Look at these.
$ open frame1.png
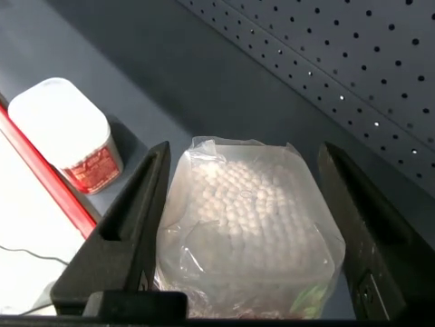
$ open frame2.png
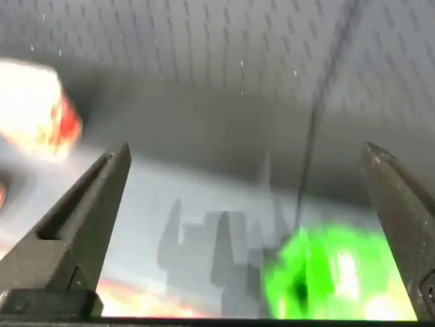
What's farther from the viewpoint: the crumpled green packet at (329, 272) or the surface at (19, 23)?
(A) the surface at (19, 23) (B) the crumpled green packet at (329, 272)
A
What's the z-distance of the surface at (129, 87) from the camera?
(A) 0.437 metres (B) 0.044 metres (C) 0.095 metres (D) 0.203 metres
A
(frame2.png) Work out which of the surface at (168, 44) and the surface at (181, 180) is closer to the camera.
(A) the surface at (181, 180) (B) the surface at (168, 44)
A
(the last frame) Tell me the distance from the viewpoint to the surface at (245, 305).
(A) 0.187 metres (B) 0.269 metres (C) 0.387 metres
B
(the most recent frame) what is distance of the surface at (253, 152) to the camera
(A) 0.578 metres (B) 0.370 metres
B
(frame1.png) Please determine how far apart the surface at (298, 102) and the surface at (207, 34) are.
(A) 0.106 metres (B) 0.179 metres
B
